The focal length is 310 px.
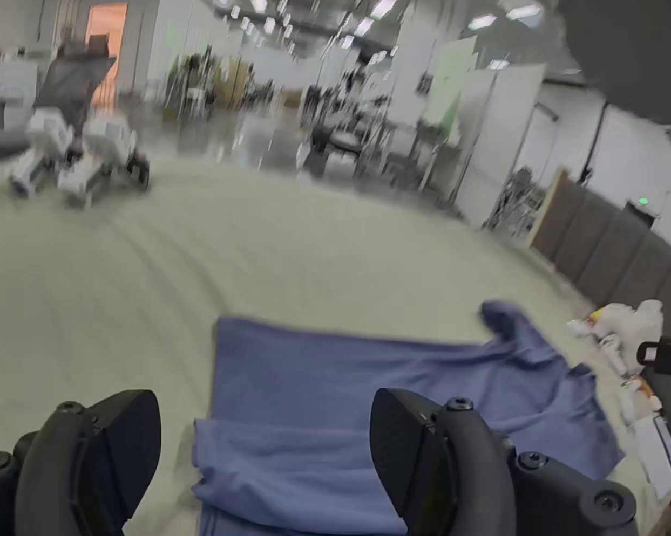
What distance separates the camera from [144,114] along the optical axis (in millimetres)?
4031

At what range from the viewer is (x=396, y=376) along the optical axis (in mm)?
366

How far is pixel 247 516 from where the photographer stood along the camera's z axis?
18.0 cm

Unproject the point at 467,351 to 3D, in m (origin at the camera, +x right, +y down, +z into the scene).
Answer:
(0.209, 0.128, 0.446)

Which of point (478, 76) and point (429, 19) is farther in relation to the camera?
point (429, 19)

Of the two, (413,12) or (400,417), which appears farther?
(413,12)

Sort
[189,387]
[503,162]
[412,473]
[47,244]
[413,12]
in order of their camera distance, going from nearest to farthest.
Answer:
[412,473]
[189,387]
[47,244]
[503,162]
[413,12]

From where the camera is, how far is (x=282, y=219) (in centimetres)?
65.4

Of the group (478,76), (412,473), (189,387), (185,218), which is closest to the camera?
(412,473)

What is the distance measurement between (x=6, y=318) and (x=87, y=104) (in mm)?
1466

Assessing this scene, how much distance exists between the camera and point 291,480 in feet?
0.720

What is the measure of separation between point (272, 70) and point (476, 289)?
686.9 centimetres

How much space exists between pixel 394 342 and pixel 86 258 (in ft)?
1.520

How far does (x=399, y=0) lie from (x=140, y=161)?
7427mm

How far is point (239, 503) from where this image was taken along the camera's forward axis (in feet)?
0.612

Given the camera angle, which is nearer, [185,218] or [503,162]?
[185,218]

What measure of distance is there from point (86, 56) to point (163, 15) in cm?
549.9

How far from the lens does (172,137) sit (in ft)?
10.333

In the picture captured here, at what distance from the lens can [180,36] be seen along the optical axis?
467.3cm

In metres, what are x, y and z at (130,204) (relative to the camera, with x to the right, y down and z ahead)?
(-0.408, -0.130, 0.511)

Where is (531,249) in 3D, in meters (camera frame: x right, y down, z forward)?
(0.876, -0.070, 1.199)

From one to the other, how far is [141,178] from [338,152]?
135.20 inches

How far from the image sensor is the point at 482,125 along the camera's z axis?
3.087 meters
